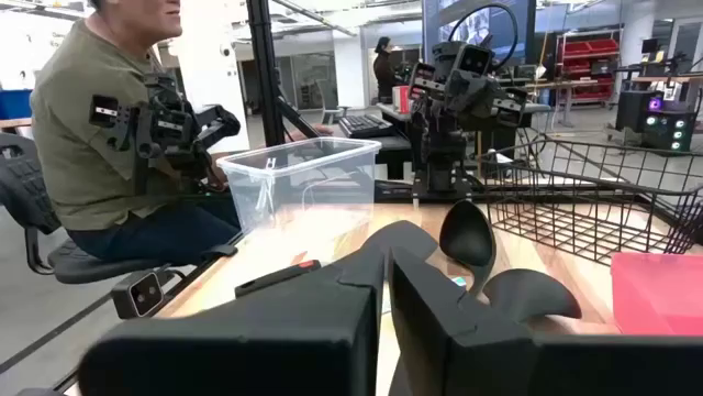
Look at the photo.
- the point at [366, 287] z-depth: 0.076 m
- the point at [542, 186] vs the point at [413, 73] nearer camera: The point at [413, 73]
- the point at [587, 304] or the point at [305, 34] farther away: The point at [305, 34]
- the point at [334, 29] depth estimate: 4.700 m
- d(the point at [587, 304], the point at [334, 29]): 4.928 m
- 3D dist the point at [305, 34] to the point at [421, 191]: 4.625 m
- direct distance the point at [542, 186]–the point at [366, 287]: 0.798 m
